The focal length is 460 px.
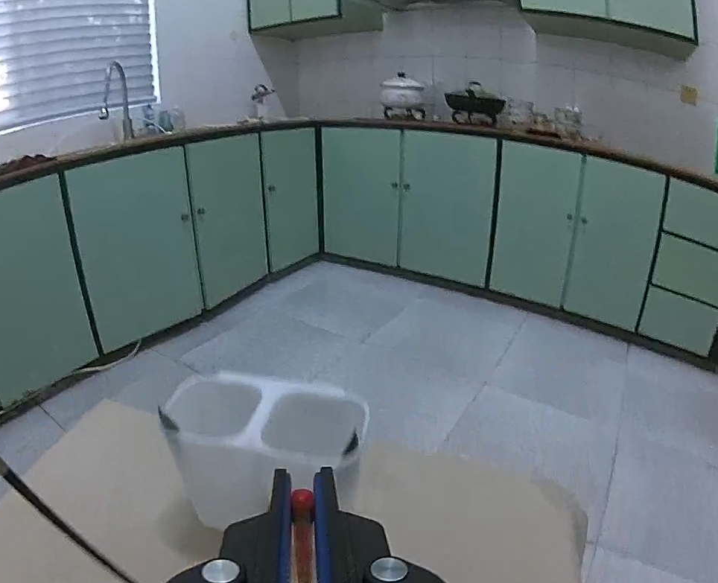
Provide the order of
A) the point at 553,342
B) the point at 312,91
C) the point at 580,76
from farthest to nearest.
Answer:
the point at 312,91
the point at 580,76
the point at 553,342

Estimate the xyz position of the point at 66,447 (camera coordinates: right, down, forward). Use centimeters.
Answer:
(-33.7, 17.2, 42.9)

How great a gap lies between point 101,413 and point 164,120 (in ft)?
6.370

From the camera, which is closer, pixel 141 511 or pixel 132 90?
pixel 141 511

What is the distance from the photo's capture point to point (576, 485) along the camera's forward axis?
1050 millimetres

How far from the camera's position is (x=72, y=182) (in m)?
1.247

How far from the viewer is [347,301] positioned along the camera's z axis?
2068 millimetres

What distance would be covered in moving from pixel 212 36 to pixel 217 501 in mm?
2568

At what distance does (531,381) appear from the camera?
150.0cm

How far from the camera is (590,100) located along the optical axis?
201.9cm

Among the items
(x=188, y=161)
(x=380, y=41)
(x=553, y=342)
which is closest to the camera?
(x=188, y=161)

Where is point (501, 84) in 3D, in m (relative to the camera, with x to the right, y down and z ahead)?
(0.795, -1.146, 2.244)

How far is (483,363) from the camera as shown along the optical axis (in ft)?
5.250

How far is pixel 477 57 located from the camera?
7.390 ft

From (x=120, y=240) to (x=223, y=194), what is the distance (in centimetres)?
50.6

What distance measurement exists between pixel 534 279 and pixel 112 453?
6.208 feet

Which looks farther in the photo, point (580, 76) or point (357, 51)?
point (357, 51)

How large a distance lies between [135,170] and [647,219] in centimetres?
195.5

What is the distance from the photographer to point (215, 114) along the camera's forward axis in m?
2.355

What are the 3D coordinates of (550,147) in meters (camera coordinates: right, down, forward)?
(0.801, -0.617, 1.735)

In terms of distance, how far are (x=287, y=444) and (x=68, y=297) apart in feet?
4.443

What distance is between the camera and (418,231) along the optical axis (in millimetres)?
2223

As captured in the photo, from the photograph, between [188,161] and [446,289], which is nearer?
[188,161]
